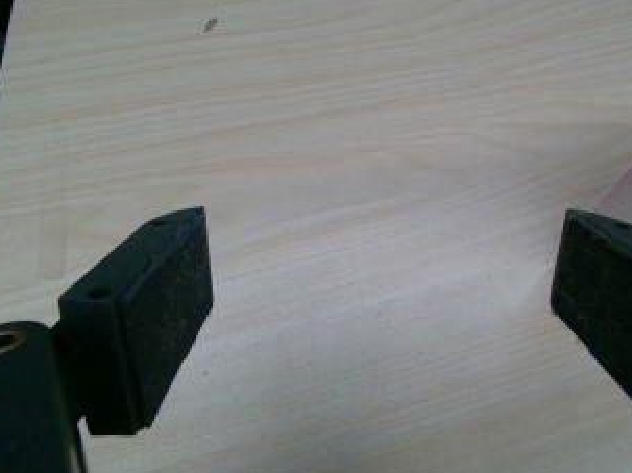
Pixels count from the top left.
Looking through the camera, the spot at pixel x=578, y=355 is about 15.1 centimeters away.
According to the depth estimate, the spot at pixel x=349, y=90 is 23.4 centimeters from the camera.
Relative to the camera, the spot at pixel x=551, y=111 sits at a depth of 22.1 centimeters.
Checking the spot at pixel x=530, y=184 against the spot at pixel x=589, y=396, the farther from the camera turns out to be the spot at pixel x=530, y=184.
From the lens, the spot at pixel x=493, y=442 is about 13.7 centimeters away.
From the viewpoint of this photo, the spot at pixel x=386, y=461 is 13.6 centimeters away.
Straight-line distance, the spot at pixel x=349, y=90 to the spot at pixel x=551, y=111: 10.4 centimeters.
